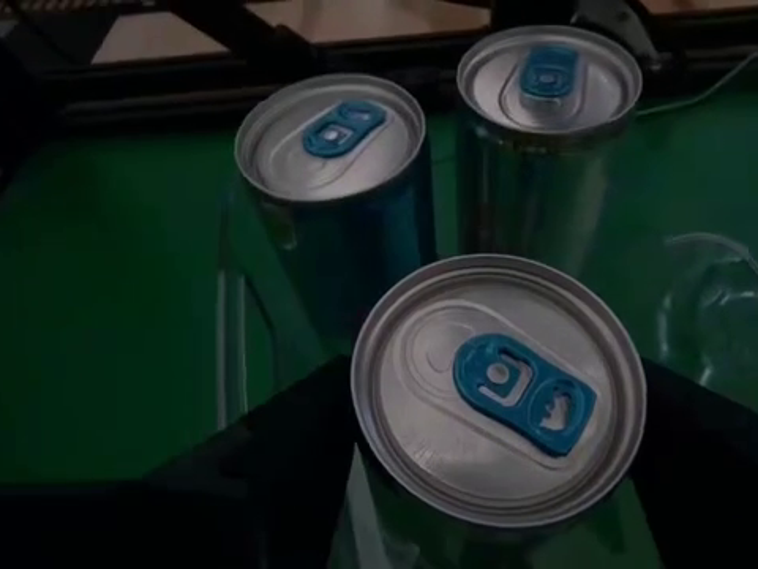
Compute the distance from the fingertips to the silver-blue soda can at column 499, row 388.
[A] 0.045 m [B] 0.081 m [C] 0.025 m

C

